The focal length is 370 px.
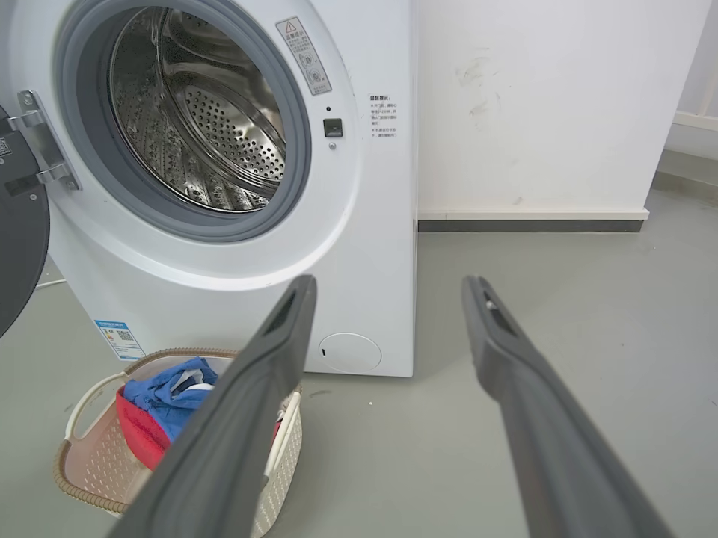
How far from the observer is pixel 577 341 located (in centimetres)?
74.4

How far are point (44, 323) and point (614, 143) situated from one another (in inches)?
60.75

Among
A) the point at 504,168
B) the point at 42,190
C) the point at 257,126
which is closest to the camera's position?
the point at 42,190

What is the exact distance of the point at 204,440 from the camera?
0.065 meters

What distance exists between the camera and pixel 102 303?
2.234 ft

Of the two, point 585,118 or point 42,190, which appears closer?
point 42,190

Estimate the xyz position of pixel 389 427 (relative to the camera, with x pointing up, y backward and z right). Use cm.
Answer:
(-27.3, -63.6, 5.2)

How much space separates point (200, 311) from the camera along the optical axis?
0.648 metres

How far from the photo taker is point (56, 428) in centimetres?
69.6

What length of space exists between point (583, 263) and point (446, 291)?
39.0 cm

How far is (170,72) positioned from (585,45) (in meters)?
0.937

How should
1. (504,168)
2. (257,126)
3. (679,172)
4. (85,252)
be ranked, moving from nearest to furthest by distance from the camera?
(85,252) < (257,126) < (504,168) < (679,172)

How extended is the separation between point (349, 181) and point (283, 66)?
0.492 ft

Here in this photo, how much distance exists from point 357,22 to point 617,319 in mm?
796

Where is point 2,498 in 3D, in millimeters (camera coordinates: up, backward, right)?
(-371, -593, -574)

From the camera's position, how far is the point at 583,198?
101.4 cm

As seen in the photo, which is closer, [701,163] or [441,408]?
[441,408]

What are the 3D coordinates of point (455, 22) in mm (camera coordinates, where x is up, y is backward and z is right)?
(571, -828, 221)

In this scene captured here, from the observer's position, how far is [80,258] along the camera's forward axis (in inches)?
24.41

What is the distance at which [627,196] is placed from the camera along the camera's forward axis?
0.993 meters

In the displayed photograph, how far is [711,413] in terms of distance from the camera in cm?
58.2

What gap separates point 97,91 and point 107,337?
459 millimetres

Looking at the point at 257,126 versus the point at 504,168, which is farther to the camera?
the point at 504,168
